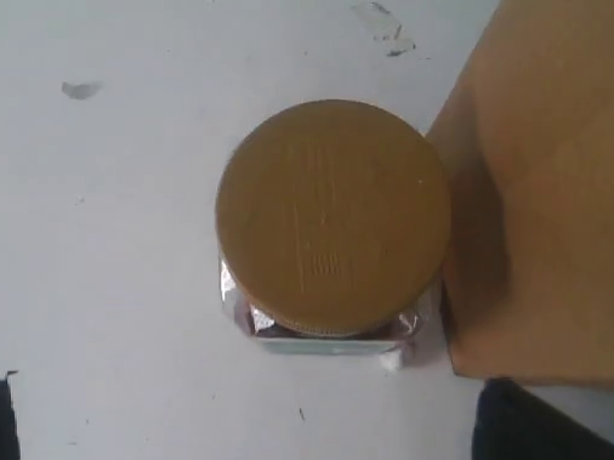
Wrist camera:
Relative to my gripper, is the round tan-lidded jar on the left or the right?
right

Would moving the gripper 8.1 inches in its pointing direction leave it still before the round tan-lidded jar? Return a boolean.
false

